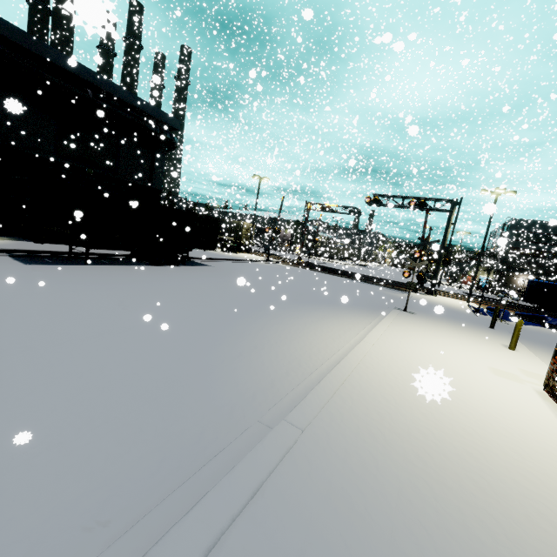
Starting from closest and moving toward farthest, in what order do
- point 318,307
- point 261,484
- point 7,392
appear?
point 261,484 < point 7,392 < point 318,307

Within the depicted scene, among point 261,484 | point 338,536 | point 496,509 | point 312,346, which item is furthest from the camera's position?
point 312,346

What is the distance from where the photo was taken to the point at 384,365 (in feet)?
22.1

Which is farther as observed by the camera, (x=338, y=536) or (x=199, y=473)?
(x=199, y=473)

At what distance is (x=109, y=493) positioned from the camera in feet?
9.24

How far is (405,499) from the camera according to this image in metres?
3.04

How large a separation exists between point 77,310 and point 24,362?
9.99 feet

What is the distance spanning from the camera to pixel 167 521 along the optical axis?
8.41 feet

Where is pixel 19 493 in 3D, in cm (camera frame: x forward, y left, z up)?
(266, 247, -205)

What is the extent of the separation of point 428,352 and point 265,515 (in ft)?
24.8

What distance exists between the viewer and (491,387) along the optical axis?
6613 mm

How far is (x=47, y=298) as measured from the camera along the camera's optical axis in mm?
8047

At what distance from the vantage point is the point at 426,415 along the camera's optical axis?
4.84 metres

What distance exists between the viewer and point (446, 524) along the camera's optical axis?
112 inches

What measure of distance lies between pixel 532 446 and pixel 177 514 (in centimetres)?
540

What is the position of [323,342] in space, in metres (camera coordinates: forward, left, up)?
(8.45, -1.36, -1.94)

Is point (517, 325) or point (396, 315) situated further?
point (396, 315)

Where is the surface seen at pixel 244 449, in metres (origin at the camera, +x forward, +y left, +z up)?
(3.59, 0.44, -2.21)

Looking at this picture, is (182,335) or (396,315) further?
(396,315)

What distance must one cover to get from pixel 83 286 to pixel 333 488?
33.7ft

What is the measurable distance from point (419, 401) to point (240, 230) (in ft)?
114

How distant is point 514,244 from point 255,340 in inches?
2679

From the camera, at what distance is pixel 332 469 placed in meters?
3.27
